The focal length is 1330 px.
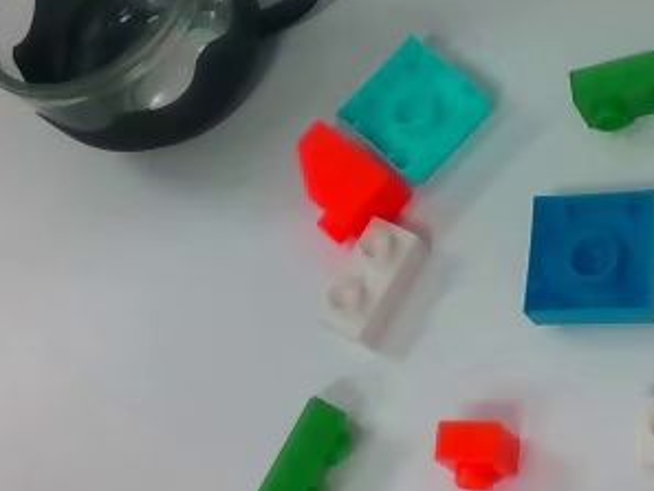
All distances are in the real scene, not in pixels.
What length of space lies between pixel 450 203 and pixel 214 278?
2.88 inches

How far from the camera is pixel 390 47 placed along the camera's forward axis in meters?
0.390

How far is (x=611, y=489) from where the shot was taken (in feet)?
1.014

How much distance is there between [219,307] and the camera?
382 mm

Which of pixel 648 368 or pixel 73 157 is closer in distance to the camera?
pixel 648 368

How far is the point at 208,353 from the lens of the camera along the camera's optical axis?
37.7cm

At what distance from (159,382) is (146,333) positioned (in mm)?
16

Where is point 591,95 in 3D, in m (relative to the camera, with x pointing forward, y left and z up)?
(0.337, -0.068, 0.038)

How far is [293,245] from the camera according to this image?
37.8 centimetres

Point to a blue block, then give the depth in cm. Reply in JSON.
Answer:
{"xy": [591, 254], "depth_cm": 32.5}

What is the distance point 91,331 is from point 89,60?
83mm

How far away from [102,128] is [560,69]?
0.134 meters

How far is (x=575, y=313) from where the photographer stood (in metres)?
0.319

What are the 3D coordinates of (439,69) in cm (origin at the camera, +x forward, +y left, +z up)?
(36.5, -3.1, 4.9)

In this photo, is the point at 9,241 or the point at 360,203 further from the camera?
the point at 9,241

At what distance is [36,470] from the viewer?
1.275 ft

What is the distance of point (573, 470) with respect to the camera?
315mm
